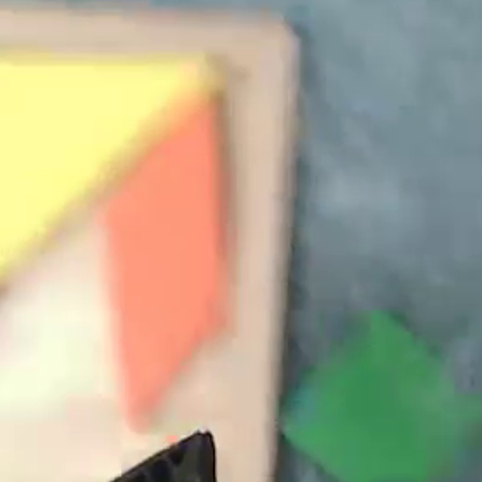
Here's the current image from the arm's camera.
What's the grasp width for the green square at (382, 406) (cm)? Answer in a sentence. To grasp the green square at (382, 406), the gripper must open about 4.2 centimetres.
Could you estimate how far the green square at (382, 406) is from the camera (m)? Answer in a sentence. The z-distance from the camera to the green square at (382, 406) is 0.178 metres.
